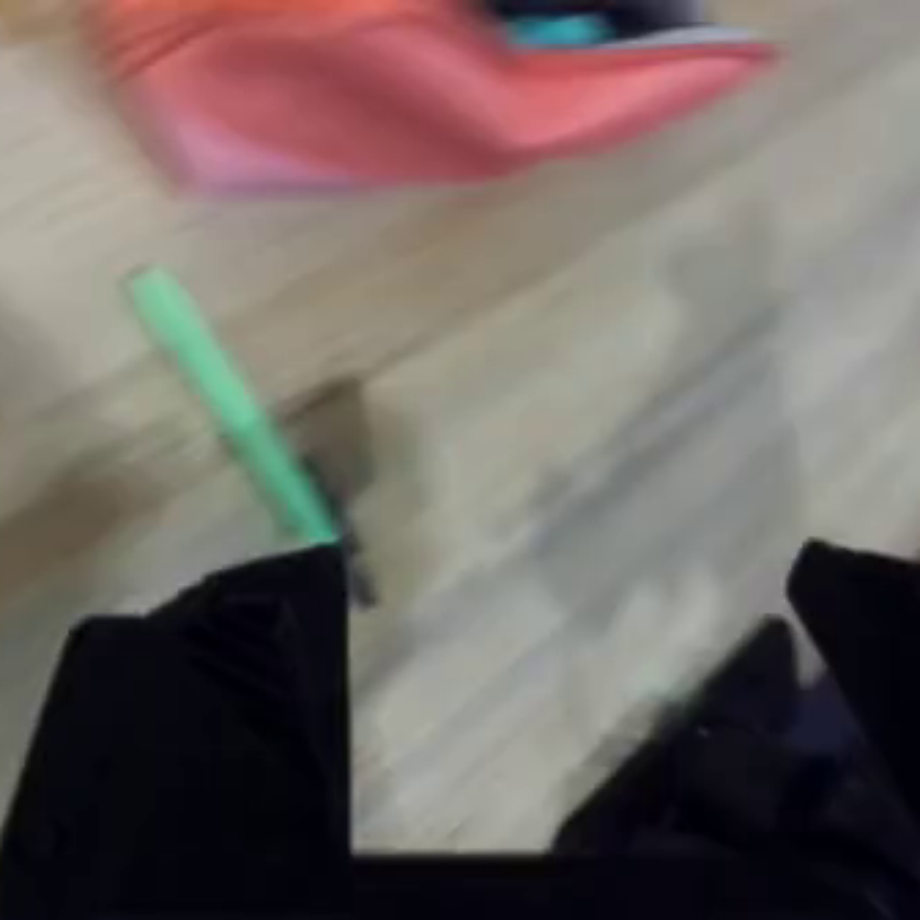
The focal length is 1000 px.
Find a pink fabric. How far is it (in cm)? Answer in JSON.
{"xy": [381, 80], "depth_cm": 26.1}
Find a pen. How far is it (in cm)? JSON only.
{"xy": [225, 392], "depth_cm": 31.8}
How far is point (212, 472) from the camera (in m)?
0.326
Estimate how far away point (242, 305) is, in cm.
32.5
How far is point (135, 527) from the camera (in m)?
0.312
